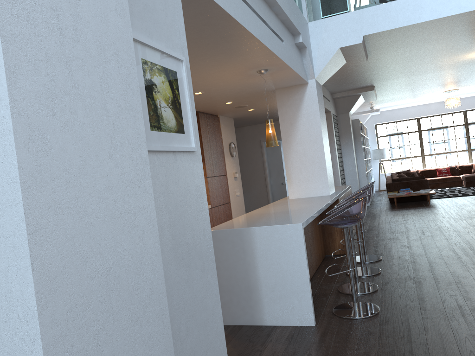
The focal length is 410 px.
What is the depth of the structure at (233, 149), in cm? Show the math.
Edges: (232, 142), (232, 157)
Actual size: about 31.0 cm
Size in the image = 157 - 142 = 15 px
Depth = focal length * actual size / size in the image = 410 * 31.0 / 15 = 847.3 cm
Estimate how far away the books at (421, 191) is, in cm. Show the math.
Edges: (413, 192), (429, 191)
Actual size: about 42.0 cm
Size in the image = sqrt((429 - 413)^2 + (192 - 191)^2) = 16 px
Depth = focal length * actual size / size in the image = 410 * 42.0 / 16 = 1076.2 cm
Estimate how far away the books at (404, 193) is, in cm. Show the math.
Edges: (397, 193), (412, 192)
Actual size: about 38.9 cm
Size in the image = sqrt((412 - 397)^2 + (193 - 192)^2) = 15 px
Depth = focal length * actual size / size in the image = 410 * 38.9 / 15 = 1063.3 cm
